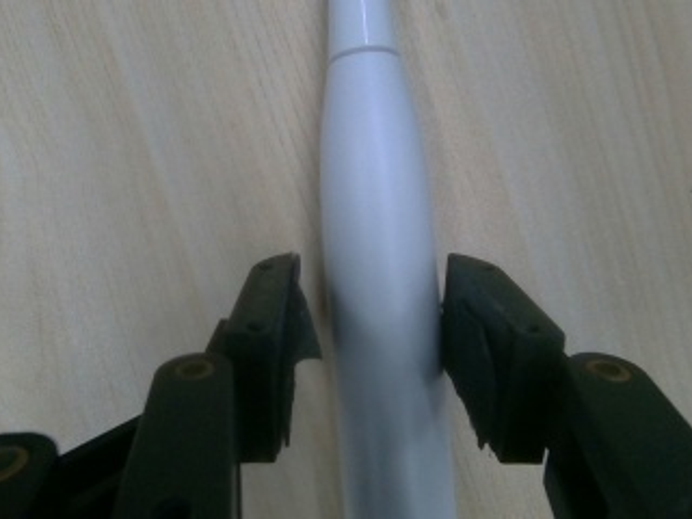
Quick one: the white toothbrush-like handle at (379, 217) nearer the lens than point (7, 40)? Answer: Yes
whether point (269, 468) is farther from the viewer than point (520, 325) Answer: Yes
Where along the depth axis is point (524, 355), counting from the camera? Answer: 70 mm
Of point (254, 386) and point (299, 189), which one is farther from the camera? Answer: Point (299, 189)
How far back from the lens is point (141, 195)? Answer: 118 mm
